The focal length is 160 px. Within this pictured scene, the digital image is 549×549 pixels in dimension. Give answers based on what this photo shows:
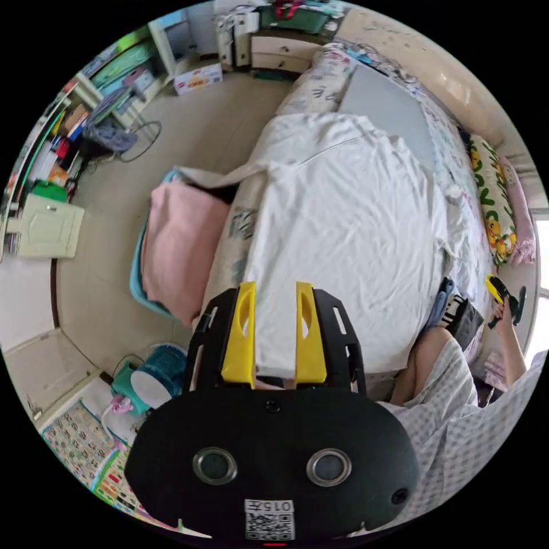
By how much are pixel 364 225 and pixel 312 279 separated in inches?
6.68

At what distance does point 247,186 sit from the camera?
0.994ft

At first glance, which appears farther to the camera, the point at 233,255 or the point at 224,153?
the point at 224,153

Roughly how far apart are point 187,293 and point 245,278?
0.715 ft

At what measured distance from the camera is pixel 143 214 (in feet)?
2.159

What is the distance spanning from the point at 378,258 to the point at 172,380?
2.959ft

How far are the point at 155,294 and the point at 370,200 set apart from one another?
67.6 centimetres

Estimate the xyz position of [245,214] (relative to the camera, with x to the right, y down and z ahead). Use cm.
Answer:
(-6.1, -12.9, 30.0)

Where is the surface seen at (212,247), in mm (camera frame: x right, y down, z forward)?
(-159, -82, 381)

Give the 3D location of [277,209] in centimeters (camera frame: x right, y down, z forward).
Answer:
(0.4, -13.6, 29.1)

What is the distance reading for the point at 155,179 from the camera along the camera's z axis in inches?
25.46

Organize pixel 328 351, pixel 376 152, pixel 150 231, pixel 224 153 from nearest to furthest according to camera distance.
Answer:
1. pixel 328 351
2. pixel 376 152
3. pixel 150 231
4. pixel 224 153

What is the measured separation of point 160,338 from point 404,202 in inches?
47.30

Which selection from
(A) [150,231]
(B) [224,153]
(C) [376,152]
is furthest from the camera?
(B) [224,153]

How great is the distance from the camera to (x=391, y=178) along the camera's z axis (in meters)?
0.307

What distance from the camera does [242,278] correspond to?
0.972 feet

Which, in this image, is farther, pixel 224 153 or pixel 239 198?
pixel 224 153

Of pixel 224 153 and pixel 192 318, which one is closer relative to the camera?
pixel 192 318

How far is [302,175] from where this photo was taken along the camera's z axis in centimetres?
28.7

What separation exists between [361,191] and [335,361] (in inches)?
14.76

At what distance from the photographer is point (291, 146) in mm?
291

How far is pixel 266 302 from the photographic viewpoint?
0.971 feet

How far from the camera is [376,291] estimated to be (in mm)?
321
